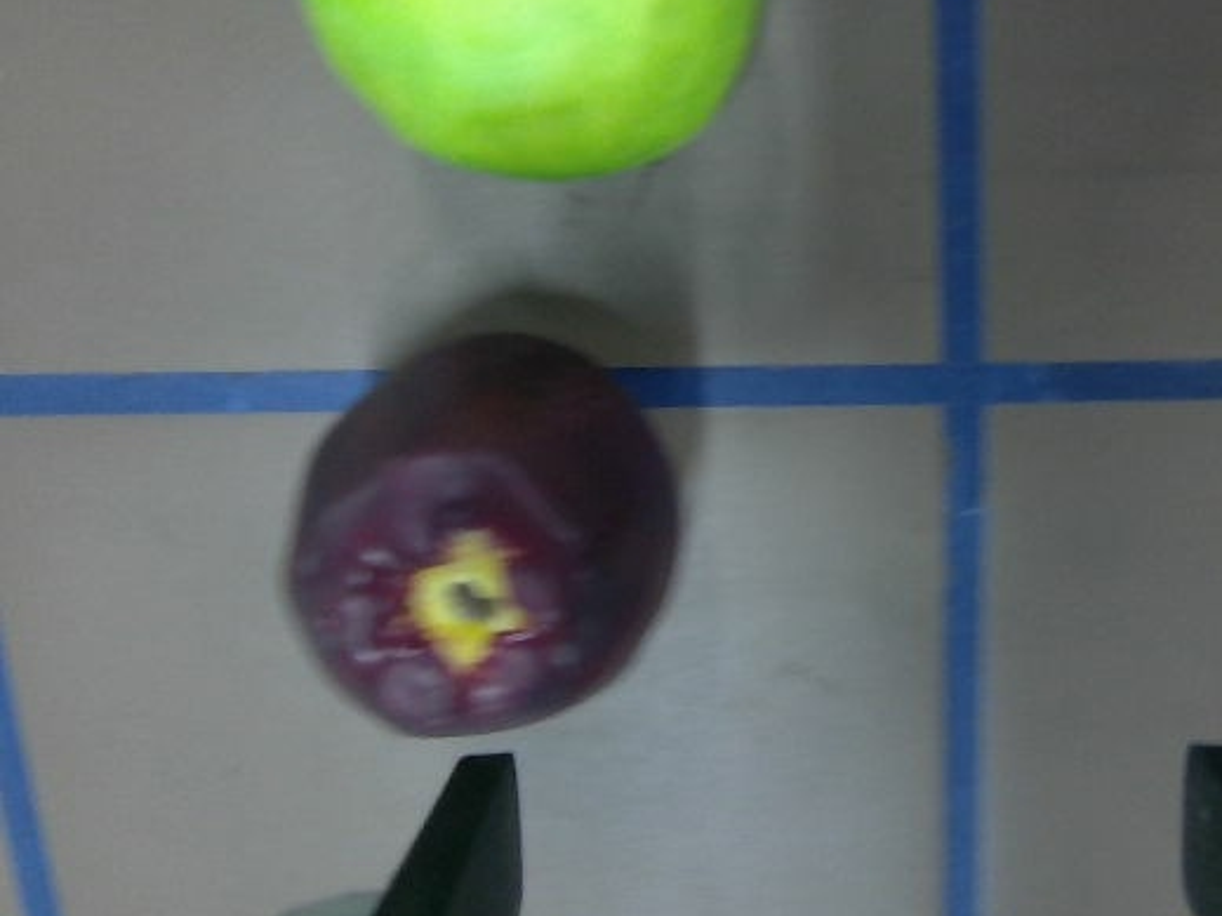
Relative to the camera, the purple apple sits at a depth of 0.18 m.
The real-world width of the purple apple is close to 0.07 m.
